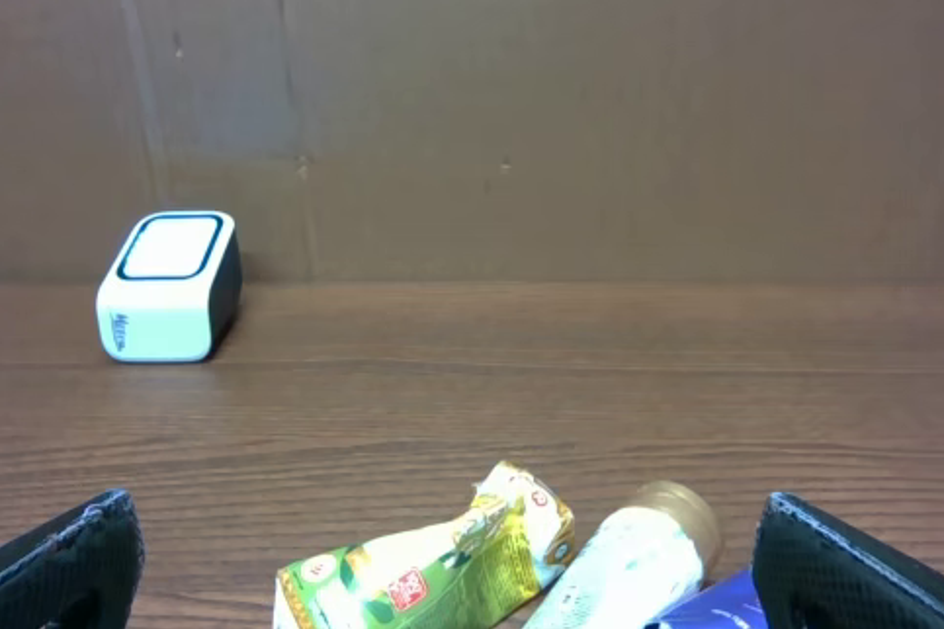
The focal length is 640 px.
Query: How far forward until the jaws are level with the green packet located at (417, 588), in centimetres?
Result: 10.8 cm
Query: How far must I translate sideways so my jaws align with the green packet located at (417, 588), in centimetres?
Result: left by 1.1 cm
